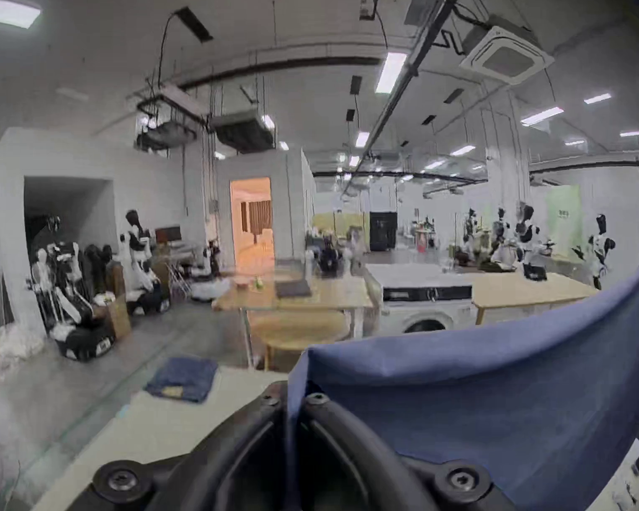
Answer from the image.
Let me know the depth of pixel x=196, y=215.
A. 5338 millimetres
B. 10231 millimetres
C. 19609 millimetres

A

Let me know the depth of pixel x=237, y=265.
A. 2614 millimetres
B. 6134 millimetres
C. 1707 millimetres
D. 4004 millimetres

B

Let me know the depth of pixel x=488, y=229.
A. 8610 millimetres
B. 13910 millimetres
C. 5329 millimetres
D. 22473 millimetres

C

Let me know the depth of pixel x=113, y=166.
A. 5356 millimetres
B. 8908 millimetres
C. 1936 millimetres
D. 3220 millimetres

D

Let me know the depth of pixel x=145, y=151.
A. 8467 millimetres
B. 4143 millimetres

B

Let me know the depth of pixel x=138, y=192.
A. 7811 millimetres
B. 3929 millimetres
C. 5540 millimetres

B

